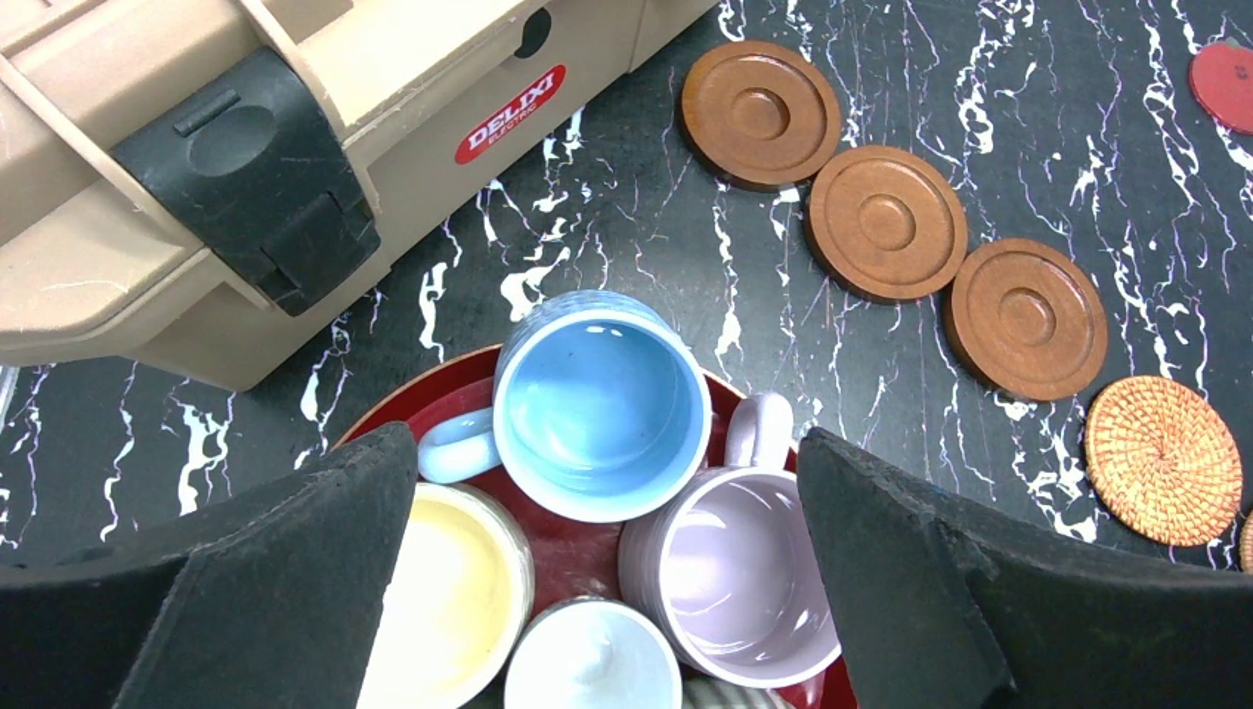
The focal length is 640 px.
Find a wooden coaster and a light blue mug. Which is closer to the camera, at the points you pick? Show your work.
Wooden coaster: at (885, 222), depth ≈ 41.6 cm
Light blue mug: at (593, 424), depth ≈ 33.1 cm
Depths: 33.1 < 41.6
Answer: light blue mug
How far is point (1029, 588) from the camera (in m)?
0.066
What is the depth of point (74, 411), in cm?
33.1
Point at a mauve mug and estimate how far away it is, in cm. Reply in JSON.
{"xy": [720, 576], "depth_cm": 33.4}
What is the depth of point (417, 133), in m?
0.262
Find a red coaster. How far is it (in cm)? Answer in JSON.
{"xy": [1219, 77], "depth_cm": 49.4}
